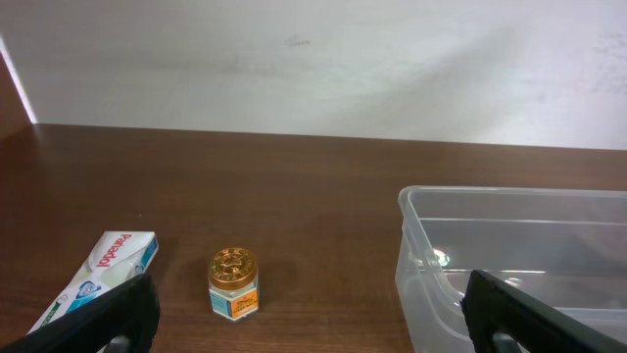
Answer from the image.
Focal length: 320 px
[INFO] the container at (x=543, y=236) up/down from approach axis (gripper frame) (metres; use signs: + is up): -0.116
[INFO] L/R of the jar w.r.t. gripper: left
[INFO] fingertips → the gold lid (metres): 0.184
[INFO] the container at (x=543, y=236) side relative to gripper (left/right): right
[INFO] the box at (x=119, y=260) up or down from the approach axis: down
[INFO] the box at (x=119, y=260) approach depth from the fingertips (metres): 0.150
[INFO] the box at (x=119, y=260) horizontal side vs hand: left
